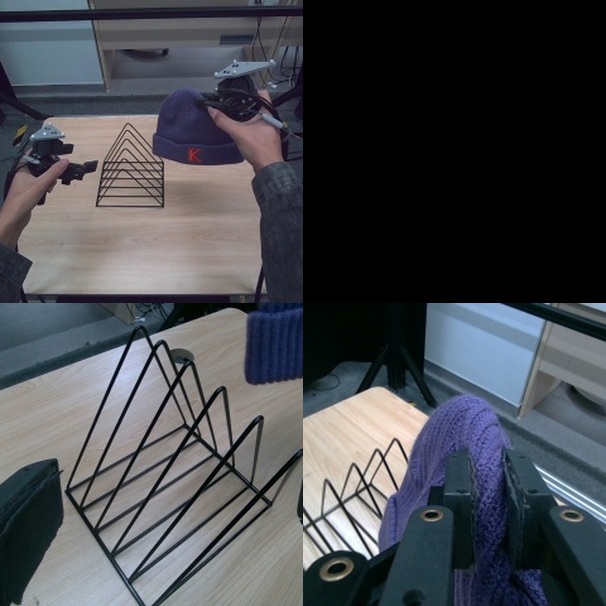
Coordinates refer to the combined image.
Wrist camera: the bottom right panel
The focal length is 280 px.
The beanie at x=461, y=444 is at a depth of 12 centimetres.
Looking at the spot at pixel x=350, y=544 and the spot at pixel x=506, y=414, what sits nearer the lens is the spot at pixel x=350, y=544.
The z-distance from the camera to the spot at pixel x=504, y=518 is 9 centimetres.
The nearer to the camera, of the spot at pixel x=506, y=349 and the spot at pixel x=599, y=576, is the spot at pixel x=599, y=576.
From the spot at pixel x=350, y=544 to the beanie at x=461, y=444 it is 37 centimetres.
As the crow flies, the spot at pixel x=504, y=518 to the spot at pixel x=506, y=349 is 148 centimetres.
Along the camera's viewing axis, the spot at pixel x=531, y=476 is 9 centimetres out.
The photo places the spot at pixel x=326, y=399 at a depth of 160 centimetres.
